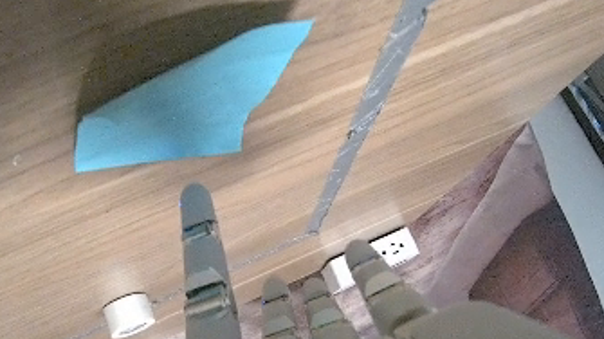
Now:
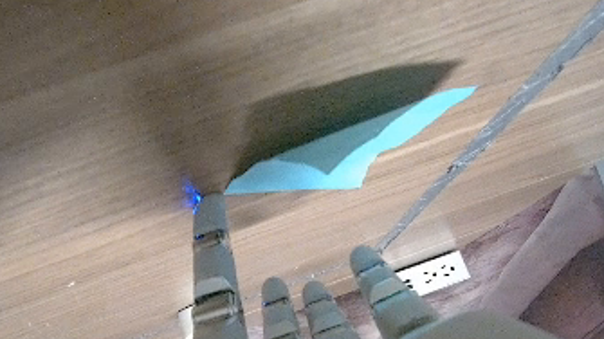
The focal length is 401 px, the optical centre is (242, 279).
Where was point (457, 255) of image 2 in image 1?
[405, 231]
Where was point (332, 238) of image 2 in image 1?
[250, 218]
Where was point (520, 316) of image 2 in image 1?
[471, 289]
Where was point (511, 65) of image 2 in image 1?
[362, 8]
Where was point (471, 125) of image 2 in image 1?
[350, 82]
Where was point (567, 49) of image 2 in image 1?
out of view
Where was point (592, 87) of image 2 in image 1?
[474, 37]
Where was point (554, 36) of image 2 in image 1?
out of view
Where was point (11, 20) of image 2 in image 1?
out of view
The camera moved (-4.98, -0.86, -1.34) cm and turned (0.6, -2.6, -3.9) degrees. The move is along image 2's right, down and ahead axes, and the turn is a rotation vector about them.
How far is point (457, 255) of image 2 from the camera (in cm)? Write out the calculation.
Same point in image 1: (405, 231)
Lens distortion: small
Corrected for the turn = (405, 231) rotated by (-0.6, 2.6, 3.9) degrees = (429, 246)
Shift in x = 429 - 457 = -28 px
Pixels from centre = 429 - 242 = 187 px
Depth = (focal length · move right - pixels from centre · move ahead) / shift = (401 · (-4.98) - 187 · (-1.34)) / (-28) = (-1996.98 - (-250.58)) / (-28) = -1746.4 / (-28) = 62.4 cm
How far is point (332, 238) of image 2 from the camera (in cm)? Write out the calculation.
Same point in image 1: (250, 218)
Lens distortion: small
Corrected for the turn = (250, 218) rotated by (-0.6, 2.6, 3.9) degrees = (272, 223)
Shift in x = 272 - 332 = -60 px
Pixels from centre = 272 - 242 = 30 px
Depth = (focal length · move right - pixels from centre · move ahead) / shift = (401 · (-4.98) - 30 · (-1.34)) / (-60) = (-1996.98 - (-40.2)) / (-60) = -1956.78 / (-60) = 32.6 cm
